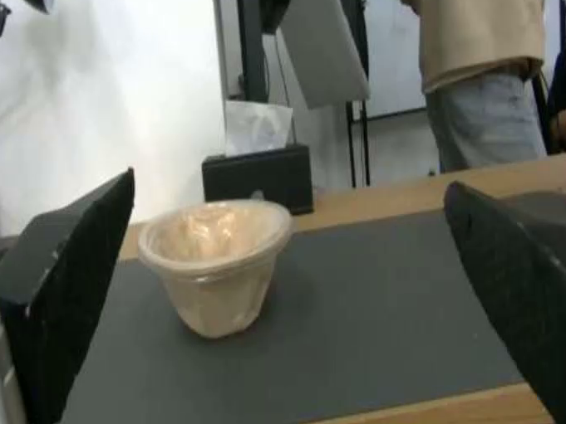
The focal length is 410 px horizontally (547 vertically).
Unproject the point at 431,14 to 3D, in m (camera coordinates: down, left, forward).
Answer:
(-0.475, -0.474, 1.294)

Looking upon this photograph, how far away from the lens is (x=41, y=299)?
0.085 meters

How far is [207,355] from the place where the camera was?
1.158 feet

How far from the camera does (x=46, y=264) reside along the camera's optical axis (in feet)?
0.295

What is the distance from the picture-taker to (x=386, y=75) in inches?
111.68

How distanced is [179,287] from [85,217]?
0.783 feet

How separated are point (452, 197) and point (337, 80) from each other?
1.994 meters

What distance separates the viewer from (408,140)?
3.033 metres

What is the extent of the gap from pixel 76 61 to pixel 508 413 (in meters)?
0.899

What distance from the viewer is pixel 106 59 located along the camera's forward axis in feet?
2.791

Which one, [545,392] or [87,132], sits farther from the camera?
[87,132]

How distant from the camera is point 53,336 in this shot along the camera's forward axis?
91 millimetres

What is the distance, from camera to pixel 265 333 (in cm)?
37.2

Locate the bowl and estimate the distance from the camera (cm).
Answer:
(216, 265), 31.0 cm

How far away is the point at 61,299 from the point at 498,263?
11.0 cm

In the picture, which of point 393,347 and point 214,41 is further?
point 214,41

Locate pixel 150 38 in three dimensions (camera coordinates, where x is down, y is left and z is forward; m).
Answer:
(-0.287, 0.290, 0.855)

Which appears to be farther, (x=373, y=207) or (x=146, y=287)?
(x=373, y=207)
